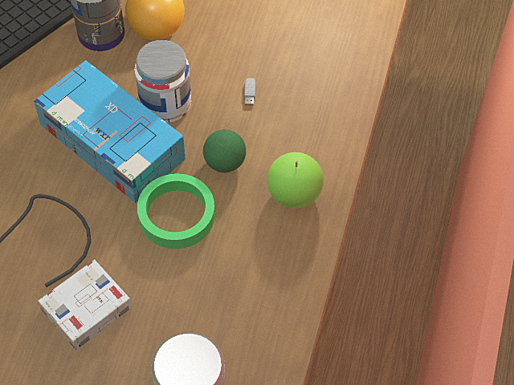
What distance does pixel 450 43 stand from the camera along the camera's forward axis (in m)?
2.33

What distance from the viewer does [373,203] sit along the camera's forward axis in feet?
6.91

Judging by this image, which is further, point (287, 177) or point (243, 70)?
point (243, 70)

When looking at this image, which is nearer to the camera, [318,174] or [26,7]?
[318,174]

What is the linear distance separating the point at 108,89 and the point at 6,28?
0.712ft

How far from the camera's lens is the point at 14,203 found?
4.460 feet

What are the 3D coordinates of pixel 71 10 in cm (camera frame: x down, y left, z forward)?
(-26.4, 26.8, 151.3)

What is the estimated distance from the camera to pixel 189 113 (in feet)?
4.71

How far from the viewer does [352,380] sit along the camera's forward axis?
75.20 inches

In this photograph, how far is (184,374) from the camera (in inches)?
47.33

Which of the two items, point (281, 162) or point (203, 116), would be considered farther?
point (203, 116)

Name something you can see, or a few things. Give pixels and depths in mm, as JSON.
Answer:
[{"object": "box", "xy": [85, 304], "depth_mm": 1256}]

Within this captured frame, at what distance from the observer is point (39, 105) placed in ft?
4.50

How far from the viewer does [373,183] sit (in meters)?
2.13

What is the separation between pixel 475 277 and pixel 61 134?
1.862 ft

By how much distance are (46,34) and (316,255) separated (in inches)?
20.31

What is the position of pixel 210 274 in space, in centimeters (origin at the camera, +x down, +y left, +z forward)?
(10.3, 5.9, 130.8)

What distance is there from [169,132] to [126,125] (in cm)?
5.7
